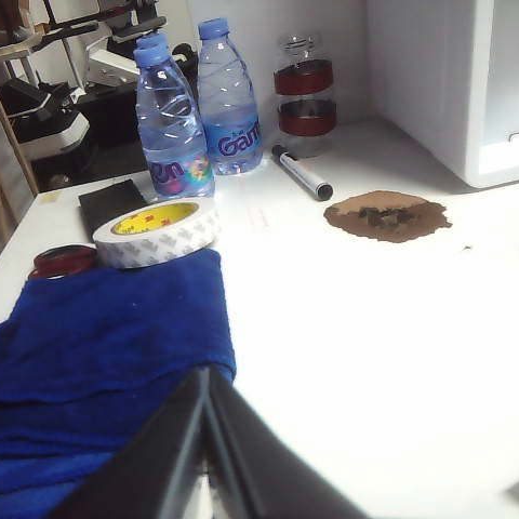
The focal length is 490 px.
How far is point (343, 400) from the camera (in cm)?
26.6
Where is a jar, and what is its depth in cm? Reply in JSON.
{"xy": [303, 81], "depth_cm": 54.8}
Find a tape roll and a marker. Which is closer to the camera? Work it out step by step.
Tape roll: pixel (155, 229), depth ≈ 40.8 cm
Marker: pixel (301, 173), depth ≈ 50.7 cm
Comparison: 40.8 < 50.7
Closer: tape roll
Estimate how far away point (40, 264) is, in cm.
45.5
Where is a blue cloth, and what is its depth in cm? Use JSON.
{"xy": [75, 389], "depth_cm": 29.7}
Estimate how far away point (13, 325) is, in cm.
37.0
